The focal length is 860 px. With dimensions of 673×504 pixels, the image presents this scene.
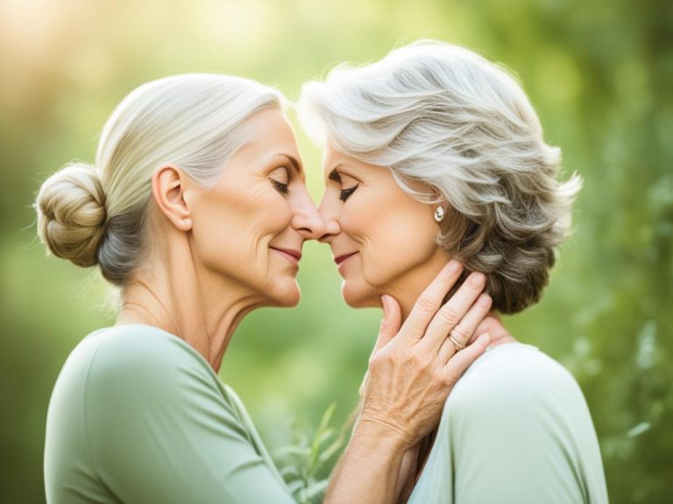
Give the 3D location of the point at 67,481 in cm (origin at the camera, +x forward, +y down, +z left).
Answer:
(238, 64, 75)

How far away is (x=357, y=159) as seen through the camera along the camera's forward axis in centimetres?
290

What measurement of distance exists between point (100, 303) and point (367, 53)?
158 inches

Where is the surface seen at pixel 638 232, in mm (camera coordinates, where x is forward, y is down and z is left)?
(4758, -110, -1679)

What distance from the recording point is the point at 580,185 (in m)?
3.04

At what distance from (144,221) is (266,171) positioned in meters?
0.44

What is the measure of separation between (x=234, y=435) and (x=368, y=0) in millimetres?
4960

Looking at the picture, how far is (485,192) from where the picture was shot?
272 cm

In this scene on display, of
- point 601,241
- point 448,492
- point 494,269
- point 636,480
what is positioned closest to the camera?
point 448,492

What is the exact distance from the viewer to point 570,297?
5.44 meters

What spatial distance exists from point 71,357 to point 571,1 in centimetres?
449

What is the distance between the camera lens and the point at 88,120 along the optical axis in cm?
604

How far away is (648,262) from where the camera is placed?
4676 millimetres

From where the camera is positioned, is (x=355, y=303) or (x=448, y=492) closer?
(x=448, y=492)

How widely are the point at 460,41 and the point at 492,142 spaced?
366cm

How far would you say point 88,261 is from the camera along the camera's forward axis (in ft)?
9.37

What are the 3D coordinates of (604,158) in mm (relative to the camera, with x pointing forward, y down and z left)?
(5367, -586, -1680)

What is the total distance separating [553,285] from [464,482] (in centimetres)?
363

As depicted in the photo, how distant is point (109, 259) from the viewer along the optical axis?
2770 millimetres

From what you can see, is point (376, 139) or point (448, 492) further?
point (376, 139)

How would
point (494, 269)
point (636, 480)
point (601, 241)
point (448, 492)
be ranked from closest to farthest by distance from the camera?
point (448, 492), point (494, 269), point (636, 480), point (601, 241)

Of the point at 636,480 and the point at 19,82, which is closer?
the point at 636,480

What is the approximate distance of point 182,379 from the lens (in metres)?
2.36
